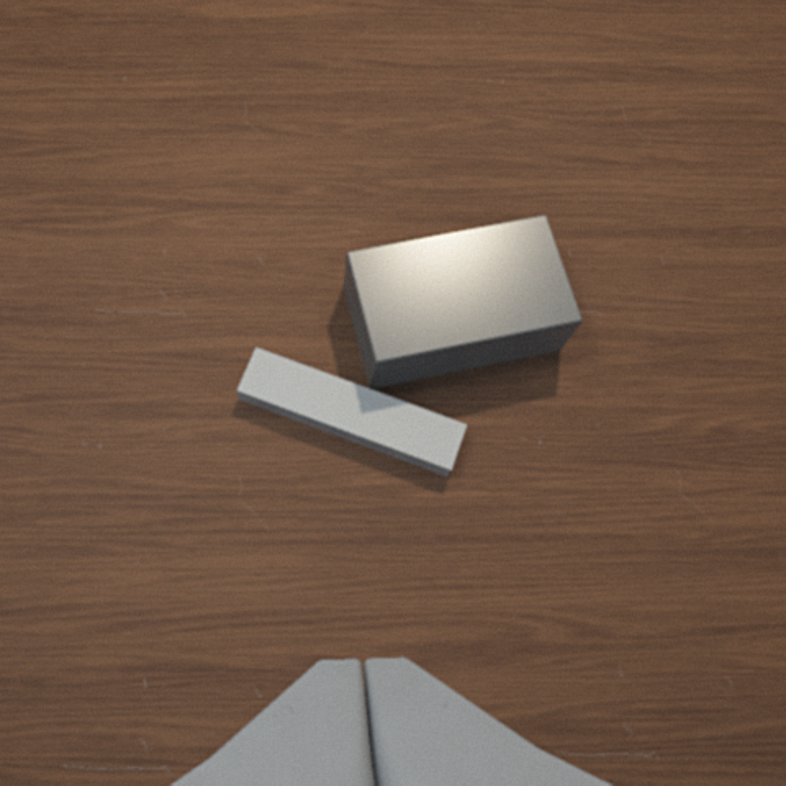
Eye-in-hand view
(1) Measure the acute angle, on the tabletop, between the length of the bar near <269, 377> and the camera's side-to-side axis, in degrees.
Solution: 19°
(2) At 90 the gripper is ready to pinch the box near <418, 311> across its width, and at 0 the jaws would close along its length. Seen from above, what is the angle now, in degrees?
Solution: 11°
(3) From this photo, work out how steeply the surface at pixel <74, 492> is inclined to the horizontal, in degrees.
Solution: 0°
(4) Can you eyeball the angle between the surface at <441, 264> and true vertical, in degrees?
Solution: 90°
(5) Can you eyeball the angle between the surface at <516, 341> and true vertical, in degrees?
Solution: 1°
